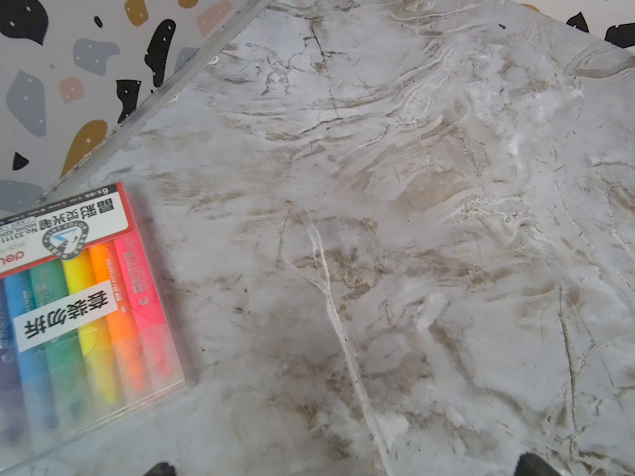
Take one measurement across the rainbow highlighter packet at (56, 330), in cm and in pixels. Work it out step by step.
True size ≈ 13.3 cm
Opposite edges: (21, 212), (87, 429)
Size in pixels = √((87 − 21)² + (429 − 212)²) = 227 px
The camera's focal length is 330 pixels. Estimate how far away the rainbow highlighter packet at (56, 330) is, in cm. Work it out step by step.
Distance from the camera = focal length × true size ÷ size in pixels = 330 × 13.3 ÷ 227 = 19.3 cm
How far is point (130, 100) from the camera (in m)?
0.315
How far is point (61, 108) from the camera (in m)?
0.267
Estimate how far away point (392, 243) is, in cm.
23.4
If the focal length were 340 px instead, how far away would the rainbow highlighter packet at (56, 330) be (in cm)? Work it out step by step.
Distance from the camera = focal length × true size ÷ size in pixels = 340 × 13.3 ÷ 227 = 19.9 cm
